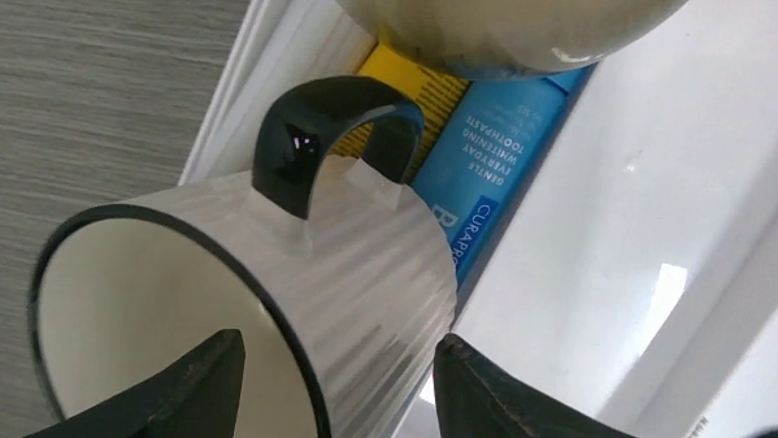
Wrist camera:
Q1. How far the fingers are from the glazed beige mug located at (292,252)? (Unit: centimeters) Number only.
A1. 4

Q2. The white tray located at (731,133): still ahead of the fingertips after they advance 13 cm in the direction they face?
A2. no

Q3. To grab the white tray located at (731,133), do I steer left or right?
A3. right

